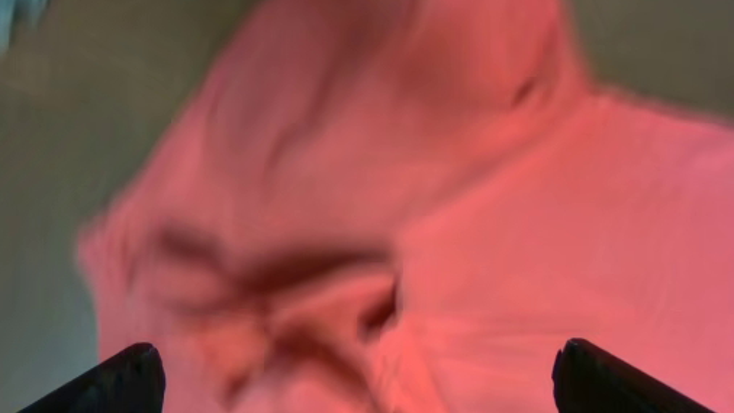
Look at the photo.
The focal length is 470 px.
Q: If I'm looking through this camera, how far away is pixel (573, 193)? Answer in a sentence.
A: Seen from the camera, pixel (573, 193) lies at a depth of 31.7 cm.
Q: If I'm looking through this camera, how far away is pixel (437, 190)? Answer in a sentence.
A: Seen from the camera, pixel (437, 190) lies at a depth of 29.5 cm.
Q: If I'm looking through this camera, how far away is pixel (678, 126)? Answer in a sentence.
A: Seen from the camera, pixel (678, 126) lies at a depth of 33.8 cm.
